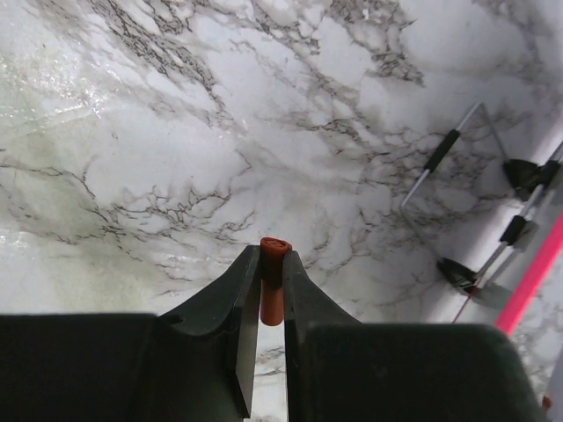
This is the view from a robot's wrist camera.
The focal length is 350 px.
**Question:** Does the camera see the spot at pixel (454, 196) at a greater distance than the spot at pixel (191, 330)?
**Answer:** yes

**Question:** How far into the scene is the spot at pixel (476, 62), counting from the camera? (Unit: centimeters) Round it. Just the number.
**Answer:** 35

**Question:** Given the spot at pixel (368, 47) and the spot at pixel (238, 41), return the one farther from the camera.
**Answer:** spot at pixel (368, 47)

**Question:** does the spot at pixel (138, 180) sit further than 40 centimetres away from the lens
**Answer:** no

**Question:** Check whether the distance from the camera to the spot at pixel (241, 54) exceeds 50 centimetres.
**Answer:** no

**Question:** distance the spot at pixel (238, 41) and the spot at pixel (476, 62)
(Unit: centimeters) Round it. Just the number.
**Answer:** 26

